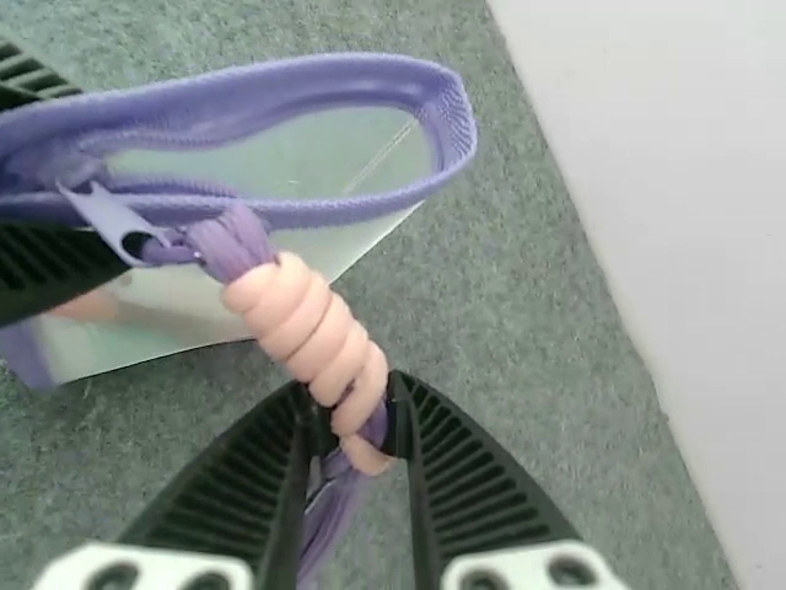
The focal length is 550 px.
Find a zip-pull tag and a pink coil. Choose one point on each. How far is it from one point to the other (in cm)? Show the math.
Zip-pull tag: at (124, 230), depth: about 10.5 cm
Pink coil: at (301, 322), depth: about 9.4 cm
Gap across the image: about 3.9 cm
Depth gap = 10.5 - 9.4 = 1.1 cm
Distance = sqrt(gap across the image^2 + depth gap^2) = sqrt(3.9^2 + 1.1^2) = 4.1 cm
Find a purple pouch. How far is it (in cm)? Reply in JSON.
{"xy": [58, 144], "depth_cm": 10.9}
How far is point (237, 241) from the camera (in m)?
0.092
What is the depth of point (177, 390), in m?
0.299
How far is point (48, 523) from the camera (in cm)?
26.4
